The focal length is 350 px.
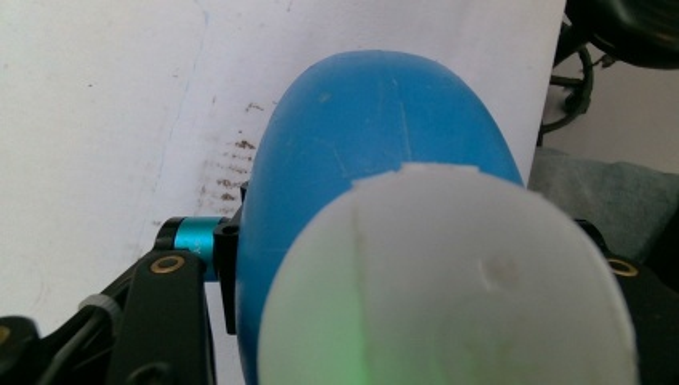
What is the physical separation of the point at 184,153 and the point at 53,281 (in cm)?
14.3

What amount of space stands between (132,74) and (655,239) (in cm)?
50.8

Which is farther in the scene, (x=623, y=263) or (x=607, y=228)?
(x=607, y=228)

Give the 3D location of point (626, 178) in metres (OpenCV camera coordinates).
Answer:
(0.307, -0.015, 0.368)

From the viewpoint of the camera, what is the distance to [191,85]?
0.953ft

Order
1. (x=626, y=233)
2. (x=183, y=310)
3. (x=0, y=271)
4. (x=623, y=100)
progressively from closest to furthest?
1. (x=183, y=310)
2. (x=0, y=271)
3. (x=626, y=233)
4. (x=623, y=100)

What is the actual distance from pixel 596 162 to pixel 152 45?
1.532 ft

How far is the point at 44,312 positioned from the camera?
10.59 inches

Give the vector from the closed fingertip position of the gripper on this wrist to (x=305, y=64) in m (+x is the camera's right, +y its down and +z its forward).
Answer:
(-0.039, -0.115, 0.181)

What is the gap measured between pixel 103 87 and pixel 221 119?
0.10m

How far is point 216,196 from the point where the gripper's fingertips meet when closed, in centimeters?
20.2

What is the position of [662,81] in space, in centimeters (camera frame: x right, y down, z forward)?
(93.2, -32.2, 100.0)

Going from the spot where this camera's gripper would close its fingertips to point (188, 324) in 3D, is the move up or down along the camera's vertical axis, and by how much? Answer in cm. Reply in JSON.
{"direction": "down", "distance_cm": 1.7}

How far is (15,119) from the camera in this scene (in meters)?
0.28

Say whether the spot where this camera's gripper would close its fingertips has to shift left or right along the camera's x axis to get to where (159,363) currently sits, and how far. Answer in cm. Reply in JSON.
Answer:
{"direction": "left", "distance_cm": 3.9}

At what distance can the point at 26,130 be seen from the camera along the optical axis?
28.2cm

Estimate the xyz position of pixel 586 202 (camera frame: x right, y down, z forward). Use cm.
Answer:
(25.6, 1.1, 35.8)

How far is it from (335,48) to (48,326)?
0.32m

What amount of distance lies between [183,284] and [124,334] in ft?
0.05

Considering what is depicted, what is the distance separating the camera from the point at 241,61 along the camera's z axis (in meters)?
0.29

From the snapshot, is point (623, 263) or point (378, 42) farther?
point (378, 42)

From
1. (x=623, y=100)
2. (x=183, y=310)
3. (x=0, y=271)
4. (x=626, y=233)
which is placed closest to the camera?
(x=183, y=310)

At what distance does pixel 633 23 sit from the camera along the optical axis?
531 millimetres

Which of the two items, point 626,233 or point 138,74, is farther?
point 626,233

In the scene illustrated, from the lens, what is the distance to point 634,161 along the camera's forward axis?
97.1 centimetres

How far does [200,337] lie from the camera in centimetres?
6.2

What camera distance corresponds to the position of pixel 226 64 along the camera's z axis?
11.52 inches
